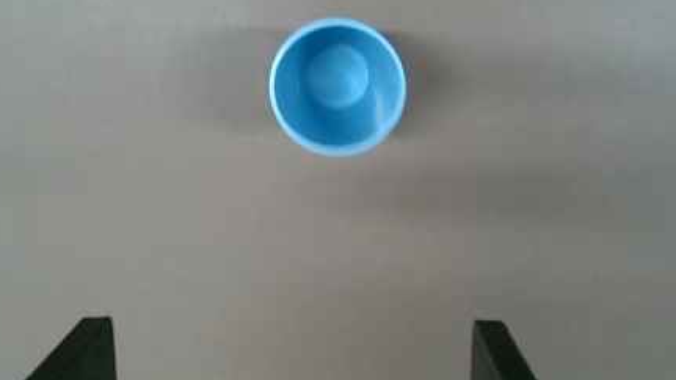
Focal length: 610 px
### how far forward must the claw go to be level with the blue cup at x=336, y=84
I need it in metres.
0.286 metres

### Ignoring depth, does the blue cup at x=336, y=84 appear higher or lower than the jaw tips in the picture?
Higher

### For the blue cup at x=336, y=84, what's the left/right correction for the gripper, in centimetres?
Right 1.4 centimetres

